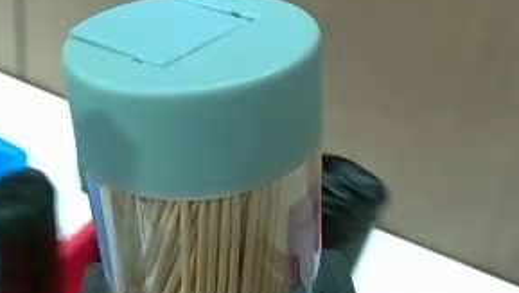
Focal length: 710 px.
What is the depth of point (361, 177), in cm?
36.5
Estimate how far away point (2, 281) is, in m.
0.326
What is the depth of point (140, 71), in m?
0.110
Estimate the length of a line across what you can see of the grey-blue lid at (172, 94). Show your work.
Real size ≈ 4.1 cm
Edges: (69, 94), (320, 94)
Size in the image = 320 − 69 = 251 px
